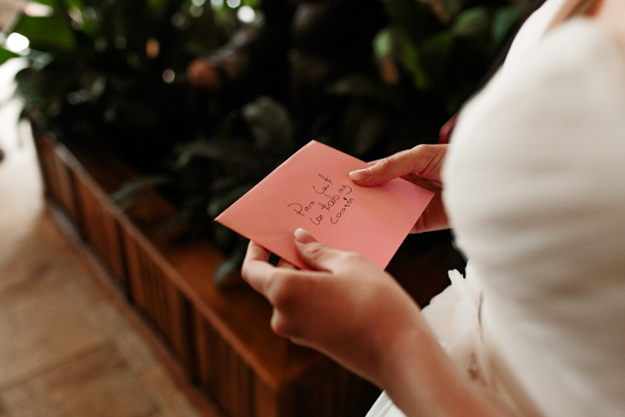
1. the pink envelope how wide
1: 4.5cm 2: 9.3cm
2: 9.3cm
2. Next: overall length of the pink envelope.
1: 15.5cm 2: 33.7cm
1: 15.5cm
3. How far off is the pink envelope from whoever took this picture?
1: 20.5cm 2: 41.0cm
2: 41.0cm
